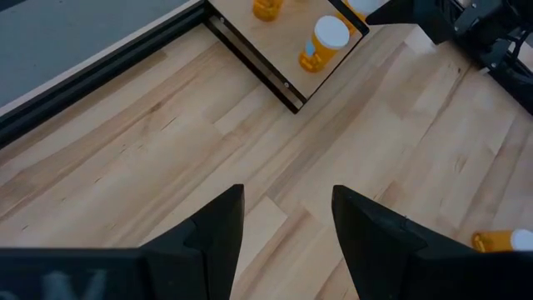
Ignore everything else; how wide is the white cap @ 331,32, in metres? 0.045 m
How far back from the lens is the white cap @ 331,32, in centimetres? 32.8 cm
